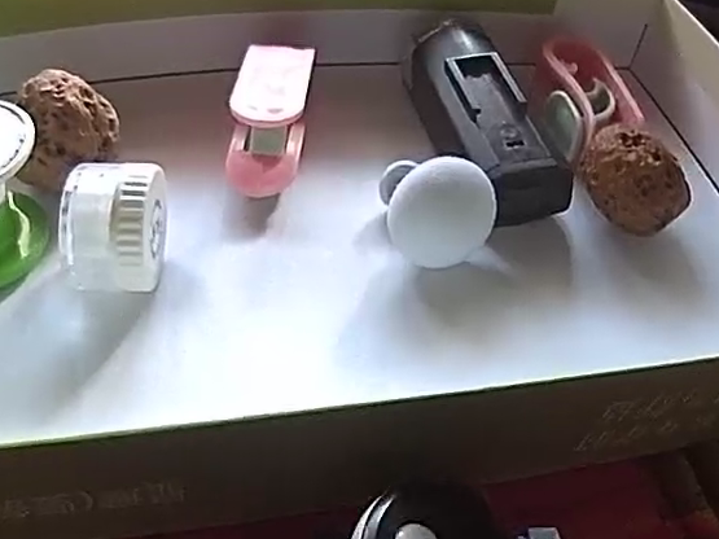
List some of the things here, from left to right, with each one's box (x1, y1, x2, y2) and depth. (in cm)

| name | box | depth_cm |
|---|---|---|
| brown round nut | [16, 69, 119, 193] | 16.2 |
| white ribbed plastic cap | [58, 163, 167, 293] | 14.6 |
| pink nail clipper | [225, 45, 315, 198] | 17.6 |
| white round knob | [386, 155, 496, 270] | 17.3 |
| black plastic device | [404, 19, 574, 227] | 19.4 |
| pink nail clipper | [535, 38, 644, 166] | 21.3 |
| brown round nut | [579, 126, 690, 236] | 18.8 |

